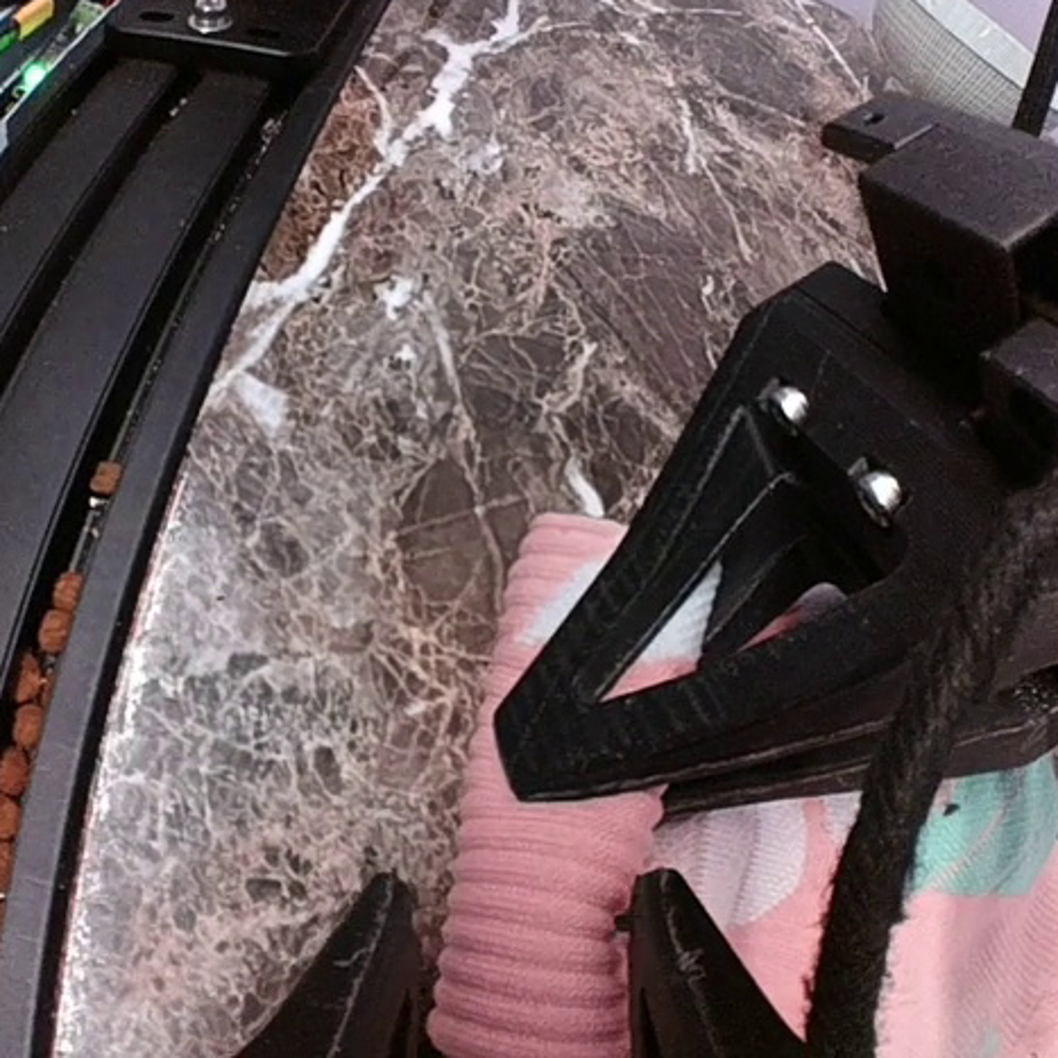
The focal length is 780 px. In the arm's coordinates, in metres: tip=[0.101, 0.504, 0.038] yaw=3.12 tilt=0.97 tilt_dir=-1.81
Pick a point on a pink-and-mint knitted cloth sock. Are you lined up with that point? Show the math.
Pink-and-mint knitted cloth sock: pixel (1025, 954)
Where the gripper would land, going straight down: (523, 909)
Error right in the image ≈ 0.122 m
Error up in the image ≈ -0.023 m
Image right, in the arm's axes = (cos(yaw), sin(yaw)) = (cos(3.12), sin(3.12)) = (-1.000, 0.022)
Image up, in the arm's axes = (-sin(yaw), cos(yaw)) = (-0.022, -1.000)
Move = error right × image right + error up × image up = 0.122 × (-1.000, 0.022) + (-0.023) × (-0.022, -1.000) = (-0.121, 0.026) m
Goal = tip + move = (0.101, 0.504) + (-0.121, 0.026) = (-0.020, 0.530) m
Length of the move = √((-0.121)² + 0.026²) = 0.124 m
Lined up (within 0.02 m)? 0.124 ≥ 0.02, so no
